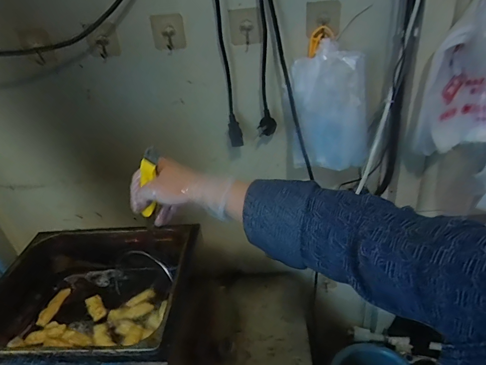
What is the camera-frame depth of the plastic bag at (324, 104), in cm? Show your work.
Edge pixels: (326, 38), (332, 169)
Actual size parallel to the image plane ~ 24.0 cm
Apparent size = sqrt((332 - 326)**2 + (169 - 38)**2) = 131 px
Focal length ~ 340 px
Depth = focal length * actual size / apparent size = 340 * 24.0 / 131 = 62.3 cm
